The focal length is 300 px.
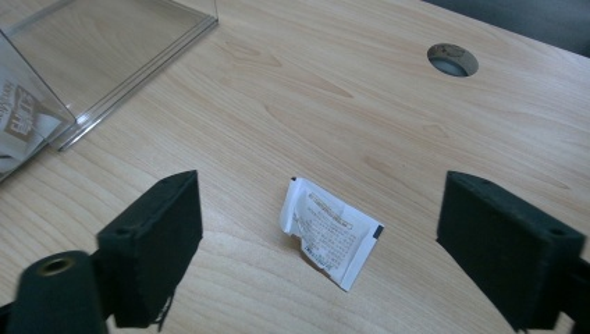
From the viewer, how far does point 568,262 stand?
0.202 ft

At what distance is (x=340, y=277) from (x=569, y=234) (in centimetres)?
13.1

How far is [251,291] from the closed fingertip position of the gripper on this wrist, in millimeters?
95

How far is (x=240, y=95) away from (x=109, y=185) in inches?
4.72

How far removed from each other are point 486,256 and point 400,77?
0.232 metres

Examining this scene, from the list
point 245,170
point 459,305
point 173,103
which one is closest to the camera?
point 459,305

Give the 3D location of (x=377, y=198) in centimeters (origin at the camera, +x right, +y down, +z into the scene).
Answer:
(5.9, 2.1, 21.1)

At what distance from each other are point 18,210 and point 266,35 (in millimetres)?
243

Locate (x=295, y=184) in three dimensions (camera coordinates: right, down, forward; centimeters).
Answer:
(0.1, 1.1, 19.5)

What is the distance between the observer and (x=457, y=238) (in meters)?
0.089

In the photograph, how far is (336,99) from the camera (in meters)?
0.259

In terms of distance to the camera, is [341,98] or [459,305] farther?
[341,98]

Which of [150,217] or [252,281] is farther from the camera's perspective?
[252,281]

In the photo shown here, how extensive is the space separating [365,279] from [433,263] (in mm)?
46

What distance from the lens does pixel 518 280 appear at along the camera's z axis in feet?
0.224

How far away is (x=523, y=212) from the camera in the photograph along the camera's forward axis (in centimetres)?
7.0

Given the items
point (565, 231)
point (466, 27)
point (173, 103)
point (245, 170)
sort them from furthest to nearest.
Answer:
point (466, 27)
point (173, 103)
point (245, 170)
point (565, 231)

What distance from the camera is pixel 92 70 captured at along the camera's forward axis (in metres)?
0.261

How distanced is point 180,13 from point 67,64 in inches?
4.61

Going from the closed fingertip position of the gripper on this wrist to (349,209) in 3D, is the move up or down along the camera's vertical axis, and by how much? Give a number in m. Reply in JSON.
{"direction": "down", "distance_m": 0.020}

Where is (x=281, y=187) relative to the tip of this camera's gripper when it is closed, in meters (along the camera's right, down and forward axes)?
(-0.017, 0.005, 0.099)

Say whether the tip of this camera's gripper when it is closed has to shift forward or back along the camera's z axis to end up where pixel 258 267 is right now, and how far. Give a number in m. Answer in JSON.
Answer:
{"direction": "forward", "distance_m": 0.069}

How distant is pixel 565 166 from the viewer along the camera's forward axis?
23.5 cm

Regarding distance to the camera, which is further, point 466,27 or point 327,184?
point 466,27

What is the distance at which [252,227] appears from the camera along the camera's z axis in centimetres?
19.4

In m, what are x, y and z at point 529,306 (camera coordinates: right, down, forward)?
(0.052, 0.031, 0.066)

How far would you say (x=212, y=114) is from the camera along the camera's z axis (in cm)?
24.2
